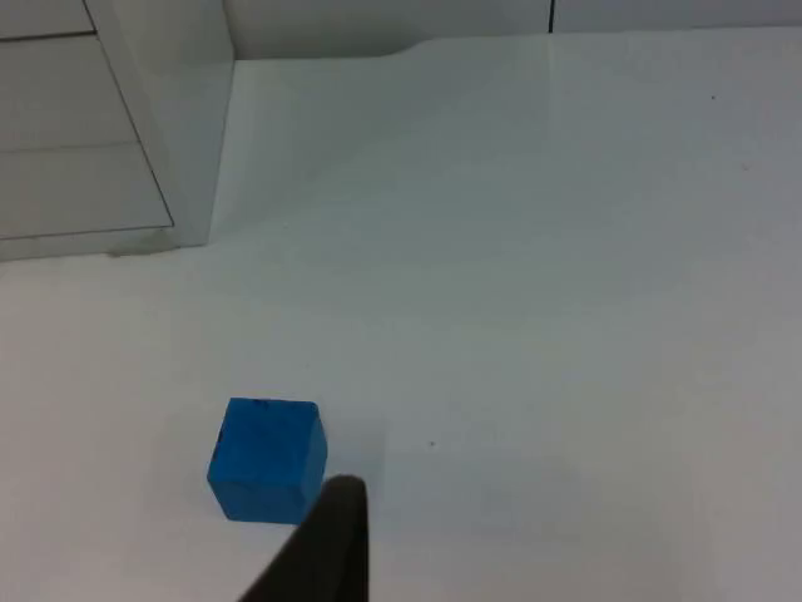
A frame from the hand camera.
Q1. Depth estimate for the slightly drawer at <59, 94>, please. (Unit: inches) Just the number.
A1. 18.2

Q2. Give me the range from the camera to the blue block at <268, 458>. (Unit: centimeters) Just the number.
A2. 39.7

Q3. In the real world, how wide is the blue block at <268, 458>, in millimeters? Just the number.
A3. 63

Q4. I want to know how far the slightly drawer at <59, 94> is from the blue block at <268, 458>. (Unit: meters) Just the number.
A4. 0.256

